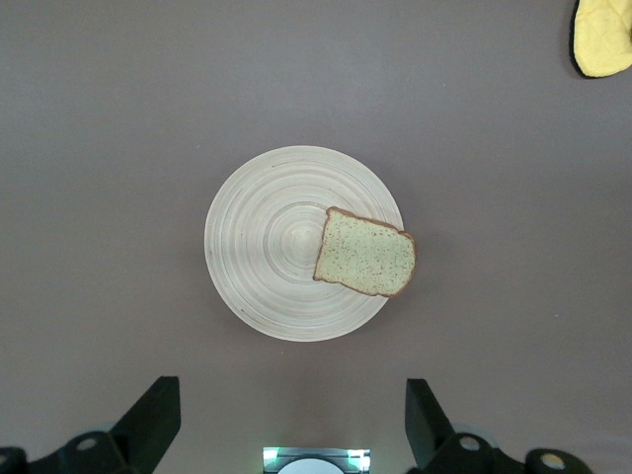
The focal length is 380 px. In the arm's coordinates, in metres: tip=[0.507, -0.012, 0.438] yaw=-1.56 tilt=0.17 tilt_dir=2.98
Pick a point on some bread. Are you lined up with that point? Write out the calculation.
Bread: at (367, 256)
Where the gripper would land: (320, 211)
Gap right in the picture ≈ 0.069 m
Gap up in the picture ≈ -0.060 m
Picture right, in the arm's axes = (cos(yaw), sin(yaw)) = (cos(-1.56), sin(-1.56)) = (0.011, -1.000)
Picture up, in the arm's axes = (-sin(yaw), cos(yaw)) = (1.000, 0.011)
Move = gap right × picture right + gap up × picture up = 0.069 × (0.011, -1.000) + (-0.060) × (1.000, 0.011) = (-0.059, -0.070) m
New position = tip + move = (0.507, -0.012) + (-0.059, -0.070) = (0.448, -0.082) m
Distance to move = √((-0.059)² + (-0.070)²) = 0.092 m
Lined up (within 0.02 m)? 0.092 ≥ 0.02, so no
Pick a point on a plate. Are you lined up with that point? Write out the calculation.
Plate: at (267, 216)
Where the gripper would land: (320, 211)
Gap right in the picture ≈ -0.080 m
Gap up in the picture ≈ -0.007 m
Picture right, in the arm's axes = (cos(yaw), sin(yaw)) = (cos(-1.56), sin(-1.56)) = (0.011, -1.000)
Picture up, in the arm's axes = (-sin(yaw), cos(yaw)) = (1.000, 0.011)
Move = gap right × picture right + gap up × picture up = -0.080 × (0.011, -1.000) + (-0.007) × (1.000, 0.011) = (-0.008, 0.080) m
New position = tip + move = (0.507, -0.012) + (-0.008, 0.080) = (0.499, 0.068) m
Distance to move = √((-0.008)² + 0.080²) = 0.080 m
Lined up (within 0.02 m)? 0.080 ≥ 0.02, so no
